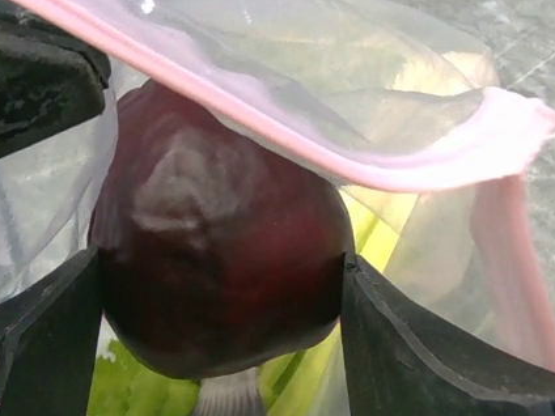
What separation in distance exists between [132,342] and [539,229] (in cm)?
24.4

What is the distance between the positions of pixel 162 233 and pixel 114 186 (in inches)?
0.78

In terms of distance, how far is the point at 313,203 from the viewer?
0.460 feet

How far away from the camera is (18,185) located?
0.416 meters

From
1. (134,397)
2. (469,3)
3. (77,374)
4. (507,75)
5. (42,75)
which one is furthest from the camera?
(469,3)

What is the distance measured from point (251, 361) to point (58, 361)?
0.050 meters

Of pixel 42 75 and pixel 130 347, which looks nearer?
pixel 42 75

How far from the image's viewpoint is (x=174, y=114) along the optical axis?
0.139 meters

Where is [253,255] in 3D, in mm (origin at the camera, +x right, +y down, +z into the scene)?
(-6, 11, 131)

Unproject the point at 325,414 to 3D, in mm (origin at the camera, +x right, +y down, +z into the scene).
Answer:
(24, 105, 294)

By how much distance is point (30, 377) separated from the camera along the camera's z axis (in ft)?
0.304

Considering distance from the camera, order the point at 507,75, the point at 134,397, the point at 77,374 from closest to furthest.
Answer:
the point at 77,374 < the point at 134,397 < the point at 507,75

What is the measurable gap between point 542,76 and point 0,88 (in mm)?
339

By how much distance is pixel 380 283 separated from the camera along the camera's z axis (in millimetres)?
122

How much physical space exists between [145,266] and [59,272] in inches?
0.76

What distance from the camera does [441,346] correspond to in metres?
0.088

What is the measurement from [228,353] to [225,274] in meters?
0.021

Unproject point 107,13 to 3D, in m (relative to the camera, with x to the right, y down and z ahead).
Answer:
(-0.021, -0.024, 0.067)

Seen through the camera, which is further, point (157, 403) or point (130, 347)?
point (157, 403)

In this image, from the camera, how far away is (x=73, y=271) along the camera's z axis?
123 mm

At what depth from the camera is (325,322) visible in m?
0.145

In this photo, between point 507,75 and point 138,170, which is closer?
point 138,170

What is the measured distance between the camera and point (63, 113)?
0.087 m
